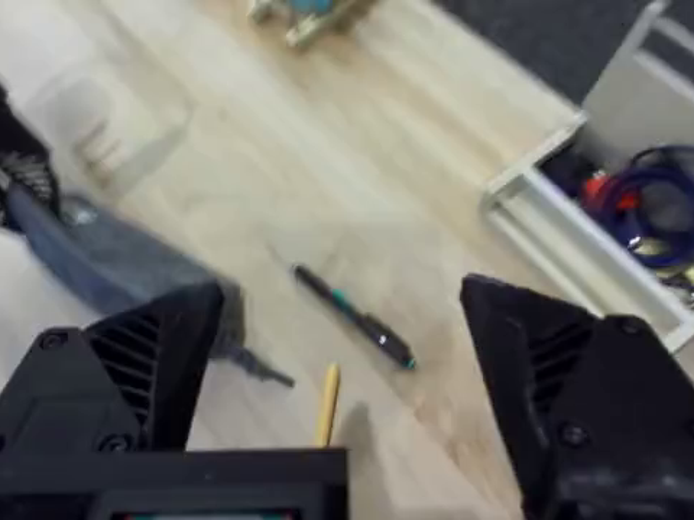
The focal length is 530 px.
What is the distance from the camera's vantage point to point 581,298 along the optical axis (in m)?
0.430

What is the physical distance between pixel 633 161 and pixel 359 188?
0.753ft

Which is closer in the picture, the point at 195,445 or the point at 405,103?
the point at 195,445

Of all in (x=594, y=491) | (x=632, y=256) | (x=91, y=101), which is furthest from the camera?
(x=91, y=101)

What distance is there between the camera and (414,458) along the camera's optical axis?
0.406 meters

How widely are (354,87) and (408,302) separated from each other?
0.240m

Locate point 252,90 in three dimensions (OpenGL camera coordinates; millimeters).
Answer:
(-101, 181, -558)

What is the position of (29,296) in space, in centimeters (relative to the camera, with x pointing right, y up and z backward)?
(-29.6, -3.4, -48.8)

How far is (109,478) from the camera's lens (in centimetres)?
9.9

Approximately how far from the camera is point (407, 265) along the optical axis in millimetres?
467

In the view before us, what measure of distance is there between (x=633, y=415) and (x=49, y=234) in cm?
41.2

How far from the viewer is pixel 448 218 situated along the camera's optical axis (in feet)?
1.574

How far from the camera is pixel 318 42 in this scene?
1.890 ft

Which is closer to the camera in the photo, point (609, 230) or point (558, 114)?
point (609, 230)

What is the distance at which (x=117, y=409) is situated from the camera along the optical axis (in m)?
0.118

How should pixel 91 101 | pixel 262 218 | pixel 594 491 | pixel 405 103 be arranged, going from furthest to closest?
1. pixel 91 101
2. pixel 405 103
3. pixel 262 218
4. pixel 594 491

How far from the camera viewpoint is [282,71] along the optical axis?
565mm

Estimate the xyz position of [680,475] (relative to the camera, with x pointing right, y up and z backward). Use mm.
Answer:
(63, -41, -101)

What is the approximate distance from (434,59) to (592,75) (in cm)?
126.5

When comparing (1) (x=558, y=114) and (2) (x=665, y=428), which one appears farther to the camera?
(1) (x=558, y=114)

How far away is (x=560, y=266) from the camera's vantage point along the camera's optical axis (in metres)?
0.445

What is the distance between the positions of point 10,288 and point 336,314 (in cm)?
31.0

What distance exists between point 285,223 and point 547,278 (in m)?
0.236
